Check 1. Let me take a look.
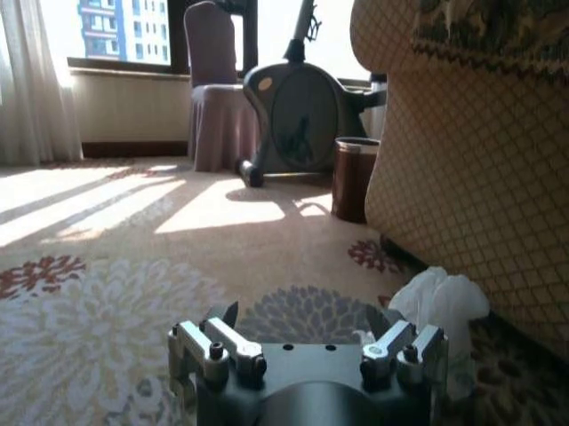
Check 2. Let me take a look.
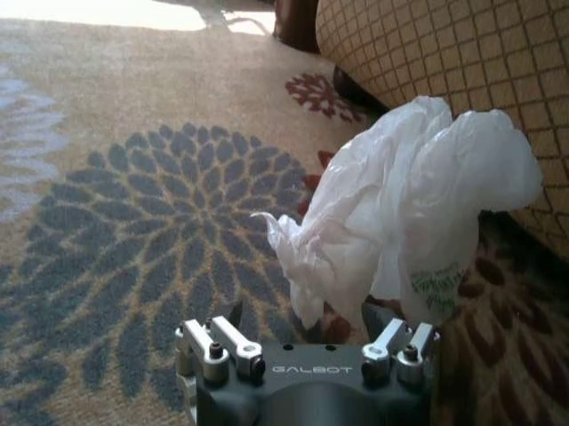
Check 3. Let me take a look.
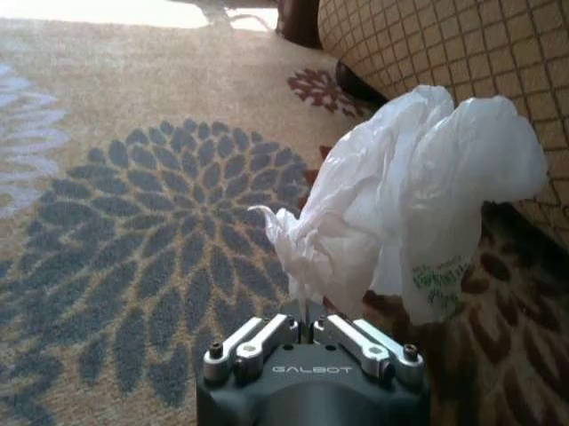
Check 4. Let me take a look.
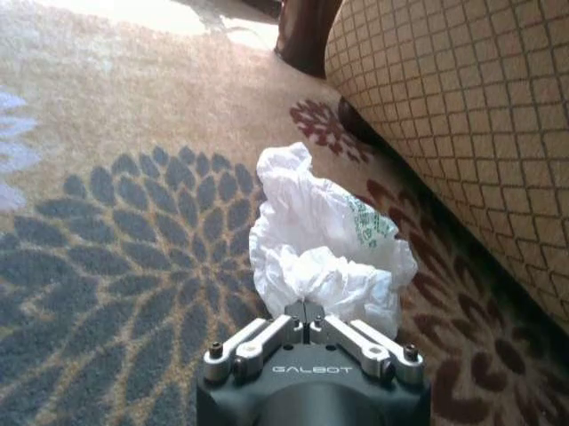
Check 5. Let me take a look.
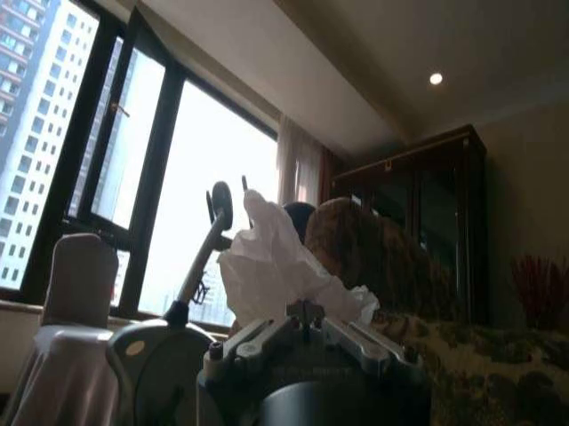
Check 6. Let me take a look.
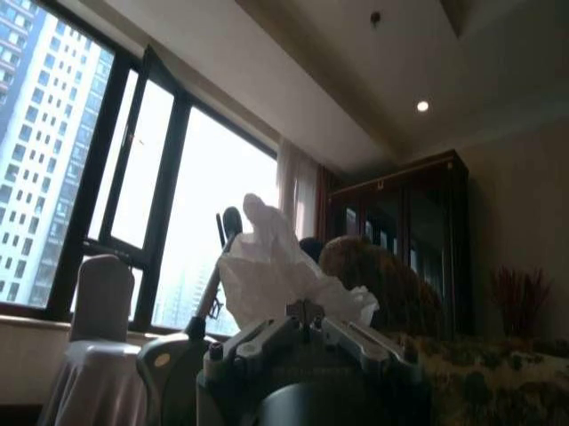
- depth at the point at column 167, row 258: 2.73 m
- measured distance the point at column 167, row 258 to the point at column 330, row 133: 1.98 m
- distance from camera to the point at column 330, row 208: 3.82 m
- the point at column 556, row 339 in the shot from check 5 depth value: 0.39 m
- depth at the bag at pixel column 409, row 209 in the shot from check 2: 0.23 m
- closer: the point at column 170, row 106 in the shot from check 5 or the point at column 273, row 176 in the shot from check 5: the point at column 170, row 106 in the shot from check 5
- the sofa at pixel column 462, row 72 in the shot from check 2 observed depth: 0.42 m
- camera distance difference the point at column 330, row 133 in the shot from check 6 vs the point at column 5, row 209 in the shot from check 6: 1.25 m
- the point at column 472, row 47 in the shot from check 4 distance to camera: 0.42 m
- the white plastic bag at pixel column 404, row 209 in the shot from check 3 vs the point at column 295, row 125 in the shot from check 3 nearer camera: the white plastic bag at pixel column 404, row 209 in the shot from check 3
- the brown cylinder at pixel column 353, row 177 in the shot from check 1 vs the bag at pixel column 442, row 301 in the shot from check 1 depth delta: 0.75 m
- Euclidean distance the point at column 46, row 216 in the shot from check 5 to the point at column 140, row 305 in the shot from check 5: 0.83 m
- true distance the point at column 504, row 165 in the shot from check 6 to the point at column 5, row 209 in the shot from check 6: 4.08 m
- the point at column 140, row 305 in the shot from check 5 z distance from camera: 2.42 m
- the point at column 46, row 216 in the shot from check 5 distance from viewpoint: 2.06 m
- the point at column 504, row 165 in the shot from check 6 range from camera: 2.69 m
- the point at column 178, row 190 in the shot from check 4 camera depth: 0.38 m
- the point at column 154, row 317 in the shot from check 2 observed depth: 0.27 m
